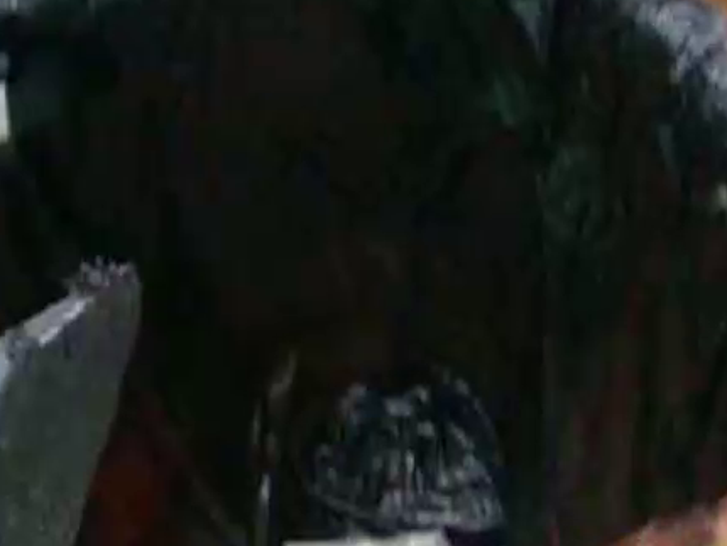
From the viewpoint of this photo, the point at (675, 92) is 7 in away.
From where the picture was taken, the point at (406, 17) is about 9 in away.
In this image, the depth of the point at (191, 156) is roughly 10 in.
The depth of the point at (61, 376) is 4 in.
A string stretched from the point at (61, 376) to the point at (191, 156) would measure 6 in.
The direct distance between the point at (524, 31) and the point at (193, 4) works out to 3 in.
